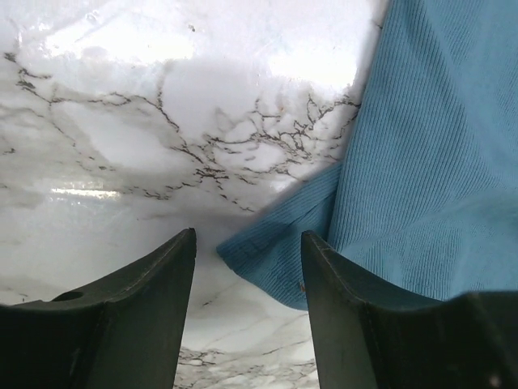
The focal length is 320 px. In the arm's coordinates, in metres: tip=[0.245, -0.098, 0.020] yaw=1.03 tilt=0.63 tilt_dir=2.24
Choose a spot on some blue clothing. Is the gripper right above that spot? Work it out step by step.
Blue clothing: pixel (418, 207)
Spot straight below the gripper: (243, 231)
Gap right in the image ≈ 0.090 m
Gap up in the image ≈ 0.009 m
Image right, in the arm's axes = (cos(yaw), sin(yaw)) = (cos(1.03), sin(1.03)) = (0.515, 0.857)
Image up, in the arm's axes = (-sin(yaw), cos(yaw)) = (-0.857, 0.515)
Move = gap right × image right + gap up × image up = 0.090 × (0.515, 0.857) + 0.009 × (-0.857, 0.515) = (0.039, 0.082) m
New position = tip + move = (0.245, -0.098) + (0.039, 0.082) = (0.284, -0.016) m
Length of the move = √(0.039² + 0.082²) = 0.091 m
Lined up (within 0.02 m)? 0.091 ≥ 0.02, so no
